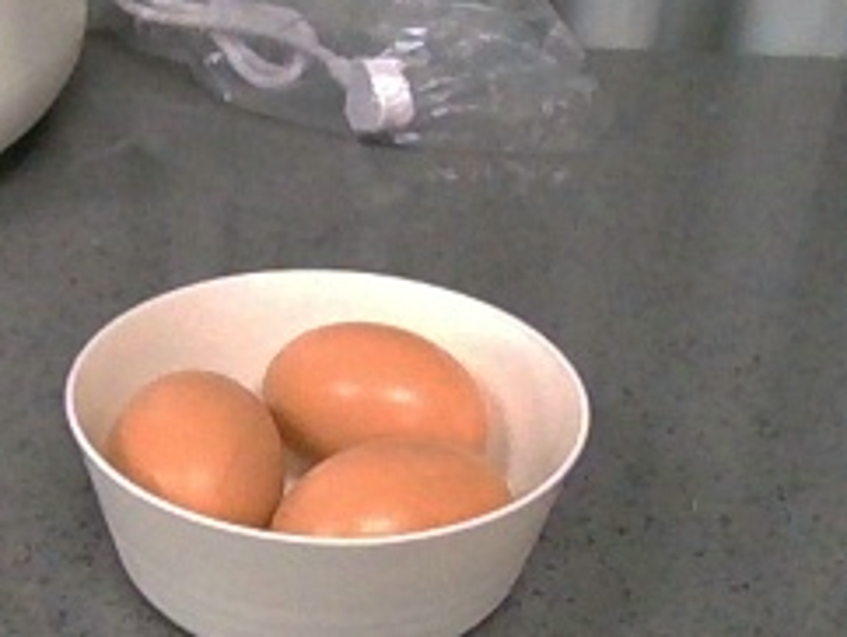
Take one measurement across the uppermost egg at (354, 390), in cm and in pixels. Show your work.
True size ≈ 5.5 cm
Opposite edges: (263, 394), (484, 385)
Size in the image = √((484 - 263)² + (394 - 385)²) = 221 px
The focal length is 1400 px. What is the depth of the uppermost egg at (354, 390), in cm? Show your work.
Distance from the camera = focal length × true size / size in the image = 1400 × 5.5 / 221 = 34.8 cm
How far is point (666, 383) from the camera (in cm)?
42.2
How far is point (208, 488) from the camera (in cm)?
30.9
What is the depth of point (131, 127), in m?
0.606
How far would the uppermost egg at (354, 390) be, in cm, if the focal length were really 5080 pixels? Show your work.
Distance from the camera = focal length × true size / size in the image = 5080 × 5.5 / 221 = 126.4 cm
